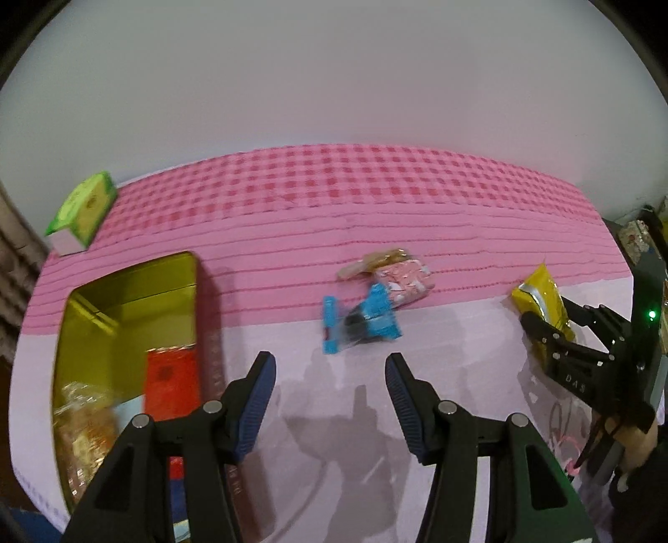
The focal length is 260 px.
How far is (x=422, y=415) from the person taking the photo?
0.07m

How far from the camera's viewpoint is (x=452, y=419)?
6.6 cm

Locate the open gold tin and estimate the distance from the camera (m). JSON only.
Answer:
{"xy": [125, 318], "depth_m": 0.199}

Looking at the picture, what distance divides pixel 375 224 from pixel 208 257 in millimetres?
175

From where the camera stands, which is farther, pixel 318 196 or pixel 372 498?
pixel 318 196

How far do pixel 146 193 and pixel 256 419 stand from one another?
40.7cm

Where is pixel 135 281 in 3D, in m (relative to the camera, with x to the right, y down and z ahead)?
(-0.180, -0.006, 0.189)

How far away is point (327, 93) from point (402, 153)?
143 millimetres

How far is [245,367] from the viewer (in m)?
0.18

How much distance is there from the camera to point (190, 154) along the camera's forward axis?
13.33 inches

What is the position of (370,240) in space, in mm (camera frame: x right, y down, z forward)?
(41, -46, 247)

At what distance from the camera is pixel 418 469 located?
141 mm

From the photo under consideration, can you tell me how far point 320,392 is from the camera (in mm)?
175

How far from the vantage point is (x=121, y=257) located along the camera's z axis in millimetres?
246

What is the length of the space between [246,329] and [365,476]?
0.481 ft

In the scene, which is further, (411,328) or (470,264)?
(470,264)

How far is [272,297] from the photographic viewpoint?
21.6 centimetres

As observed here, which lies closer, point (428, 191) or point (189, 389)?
point (189, 389)
